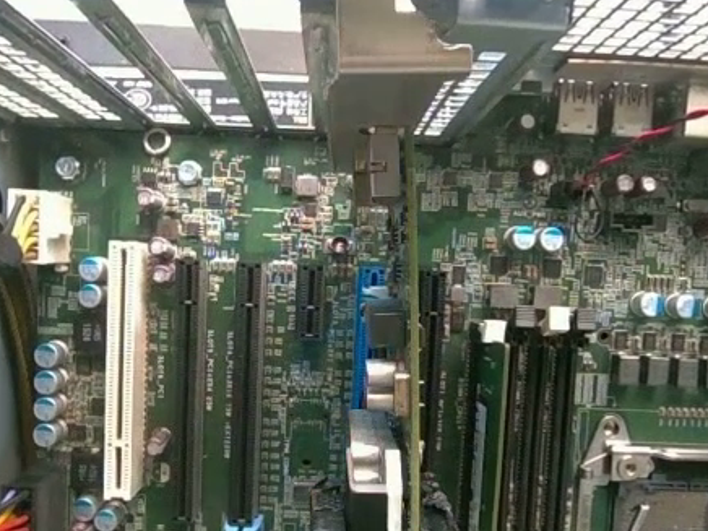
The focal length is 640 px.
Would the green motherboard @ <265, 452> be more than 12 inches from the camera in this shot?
no
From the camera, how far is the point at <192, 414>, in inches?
8.4 inches or so.
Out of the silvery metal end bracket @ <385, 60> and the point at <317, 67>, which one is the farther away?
I think the point at <317, 67>.
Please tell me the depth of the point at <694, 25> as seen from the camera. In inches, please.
Roughly 6.5 inches.
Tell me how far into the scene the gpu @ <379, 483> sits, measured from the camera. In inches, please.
4.8 inches.
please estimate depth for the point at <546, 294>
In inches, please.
It's 8.7 inches away.
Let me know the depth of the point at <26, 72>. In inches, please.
I'd say 6.2 inches.
